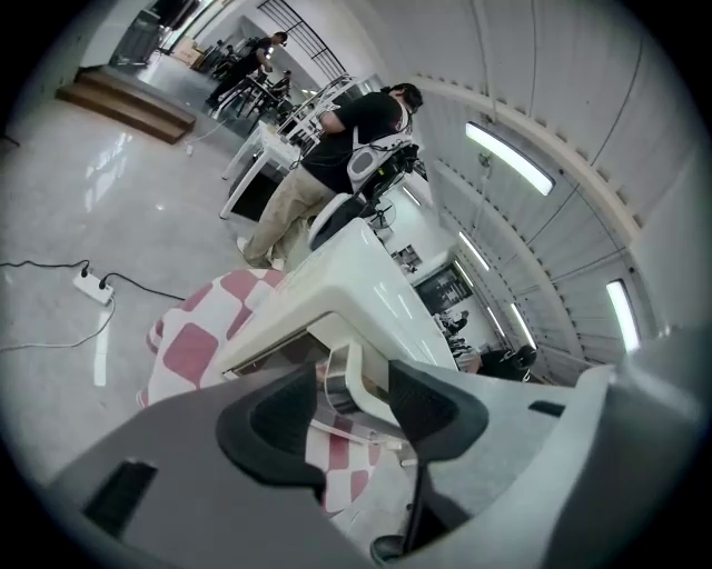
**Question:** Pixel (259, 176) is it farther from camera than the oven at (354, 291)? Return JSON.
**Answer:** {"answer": true}

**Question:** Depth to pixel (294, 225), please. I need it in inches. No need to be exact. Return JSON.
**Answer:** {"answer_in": 45}

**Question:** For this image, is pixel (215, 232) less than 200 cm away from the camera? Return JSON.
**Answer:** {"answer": true}

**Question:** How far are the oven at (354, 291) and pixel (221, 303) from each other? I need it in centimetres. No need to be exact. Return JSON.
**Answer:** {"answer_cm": 30}

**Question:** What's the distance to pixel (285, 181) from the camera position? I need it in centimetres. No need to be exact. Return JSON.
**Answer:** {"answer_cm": 94}

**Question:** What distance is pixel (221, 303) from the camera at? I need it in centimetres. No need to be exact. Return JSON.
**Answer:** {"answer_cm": 27}

